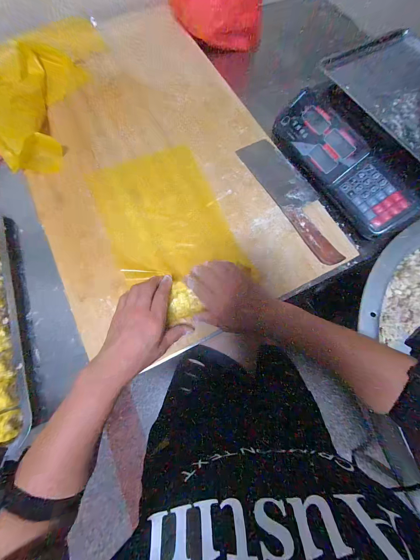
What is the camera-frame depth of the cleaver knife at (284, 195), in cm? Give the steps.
Edges: (252, 144), (343, 261)
Physical span across the view ≈ 28.1 cm
Apparent span = √((343 − 252)² + (261 − 144)²) = 148 px
Focal length ≈ 230 px
Depth = focal length × physical span ÷ apparent span = 230 × 28.1 ÷ 148 = 43.7 cm
